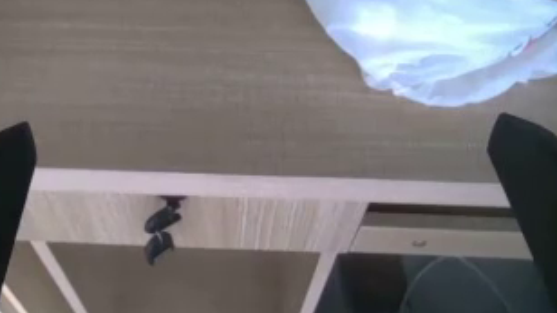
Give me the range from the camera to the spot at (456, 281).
1112 mm
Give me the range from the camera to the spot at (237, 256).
979 mm
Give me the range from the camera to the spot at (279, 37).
456 mm
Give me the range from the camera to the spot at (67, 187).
382 mm
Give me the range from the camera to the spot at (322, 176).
389 mm
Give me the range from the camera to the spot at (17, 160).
113 mm
